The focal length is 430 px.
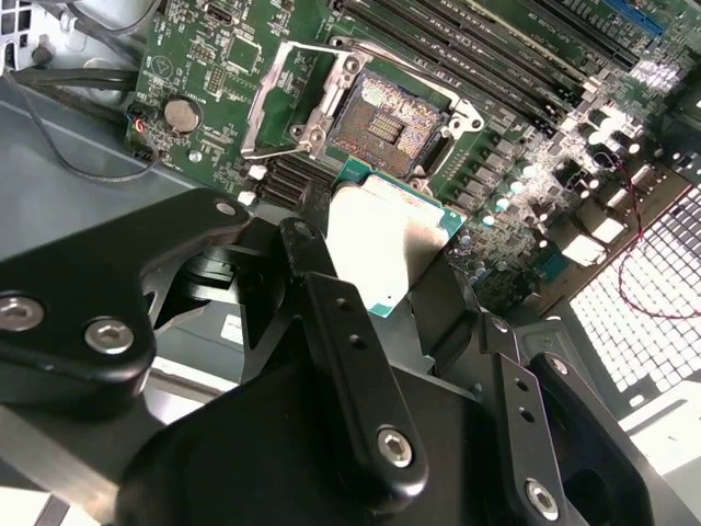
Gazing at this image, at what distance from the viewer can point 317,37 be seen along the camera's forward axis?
23.8cm

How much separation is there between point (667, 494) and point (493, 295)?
0.852 ft

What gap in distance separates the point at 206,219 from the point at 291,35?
18.0cm

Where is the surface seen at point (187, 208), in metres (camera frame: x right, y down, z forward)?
(-0.037, -0.012, 0.099)

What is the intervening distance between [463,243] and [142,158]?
8.78 inches

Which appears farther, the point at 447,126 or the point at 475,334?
the point at 447,126

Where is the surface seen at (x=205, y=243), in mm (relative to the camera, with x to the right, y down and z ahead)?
(-31, -4, 95)

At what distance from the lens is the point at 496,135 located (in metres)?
0.266

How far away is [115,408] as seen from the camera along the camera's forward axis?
6.1 cm

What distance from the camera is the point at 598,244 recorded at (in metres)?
0.276

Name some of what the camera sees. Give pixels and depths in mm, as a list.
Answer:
- green circuit board [214,77]: 251 mm

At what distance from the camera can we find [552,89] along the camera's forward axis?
246 mm

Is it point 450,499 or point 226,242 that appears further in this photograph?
point 226,242

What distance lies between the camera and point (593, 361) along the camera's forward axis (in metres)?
0.259

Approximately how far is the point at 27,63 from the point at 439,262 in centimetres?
27.2

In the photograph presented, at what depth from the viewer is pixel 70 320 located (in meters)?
0.061

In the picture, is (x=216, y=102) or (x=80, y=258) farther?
(x=216, y=102)

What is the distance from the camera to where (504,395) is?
0.089 meters
